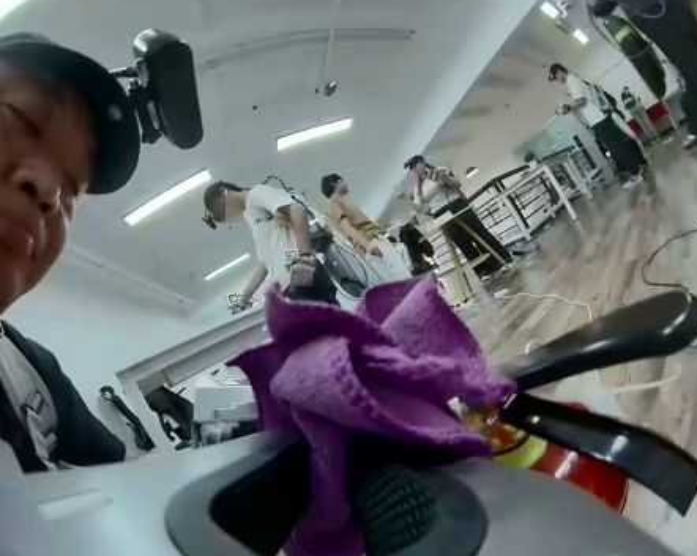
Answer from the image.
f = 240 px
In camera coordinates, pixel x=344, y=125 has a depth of 3.33 metres.
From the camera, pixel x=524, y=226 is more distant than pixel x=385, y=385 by 2.97 metres.
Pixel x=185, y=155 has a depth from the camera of 2.95 metres.
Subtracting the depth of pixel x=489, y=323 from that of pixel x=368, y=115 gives 2.66 metres.
